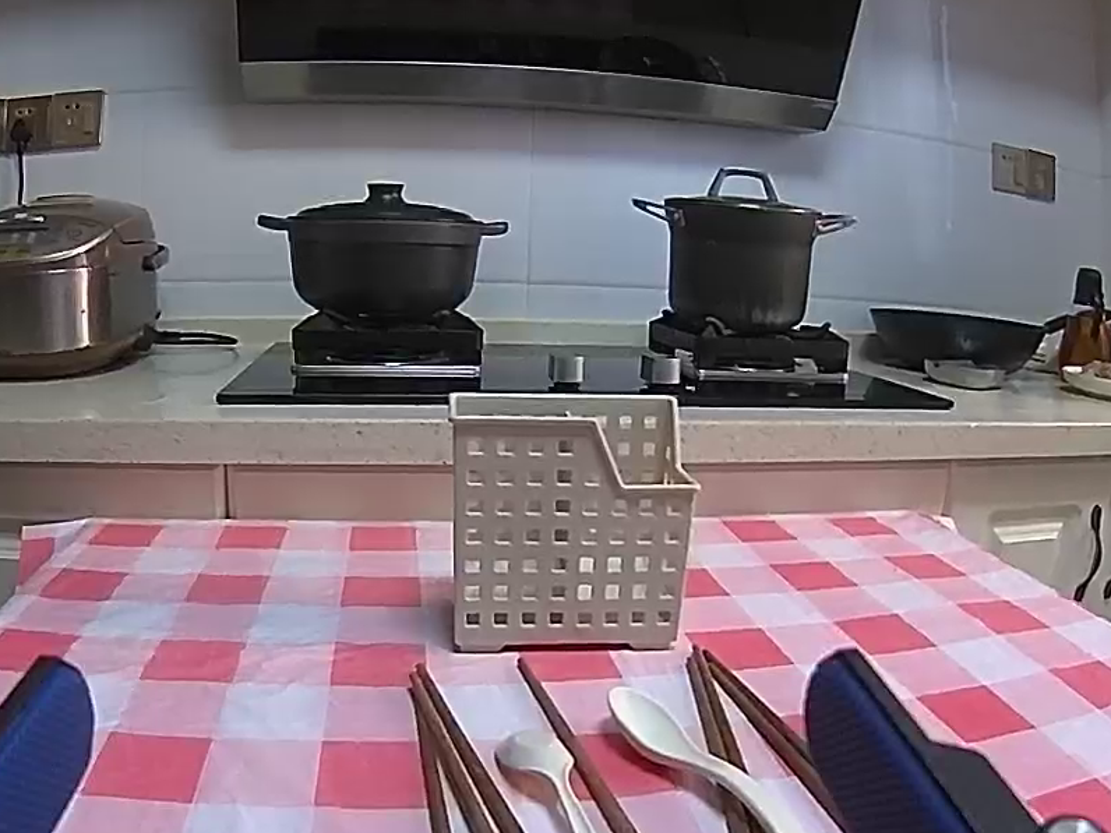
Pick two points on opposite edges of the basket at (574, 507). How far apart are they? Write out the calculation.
True size ≈ 14.1 cm
Edge pixels: (454, 522), (692, 521)
Size in the image = √((692 − 454)² + (522 − 521)²) = 238 px
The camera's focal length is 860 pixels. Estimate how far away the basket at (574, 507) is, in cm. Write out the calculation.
Depth = focal length × true size ÷ size in the image = 860 × 14.1 ÷ 238 = 50.9 cm
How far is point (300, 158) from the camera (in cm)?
125.9
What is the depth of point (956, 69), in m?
1.293
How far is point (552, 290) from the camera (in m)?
1.327
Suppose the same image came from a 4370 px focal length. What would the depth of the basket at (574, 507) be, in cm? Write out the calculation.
Depth = focal length × true size ÷ size in the image = 4370 × 14.1 ÷ 238 = 258.9 cm
